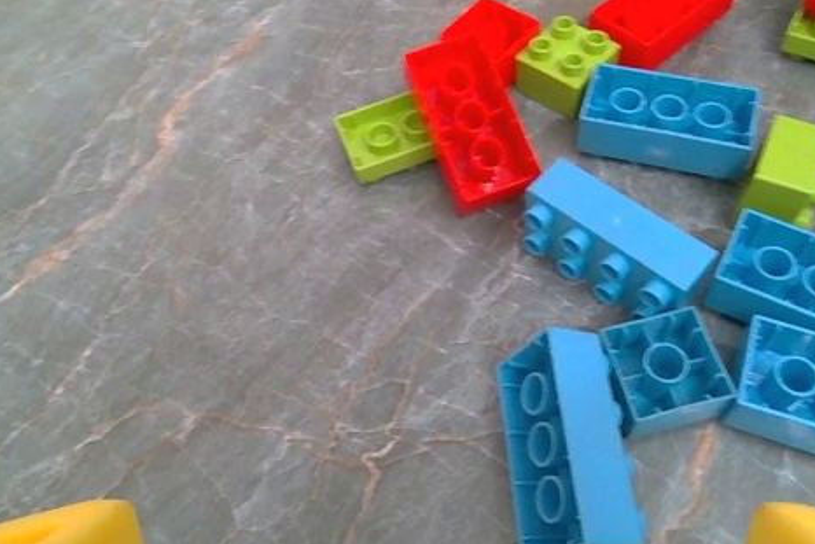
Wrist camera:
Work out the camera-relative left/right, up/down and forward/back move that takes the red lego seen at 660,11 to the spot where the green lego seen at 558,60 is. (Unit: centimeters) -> 4.5 cm left, 2.4 cm down, 0.8 cm back
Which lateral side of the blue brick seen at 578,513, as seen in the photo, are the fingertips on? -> left
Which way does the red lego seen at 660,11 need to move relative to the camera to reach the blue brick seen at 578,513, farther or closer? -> closer
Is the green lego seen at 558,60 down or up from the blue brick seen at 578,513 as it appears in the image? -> up
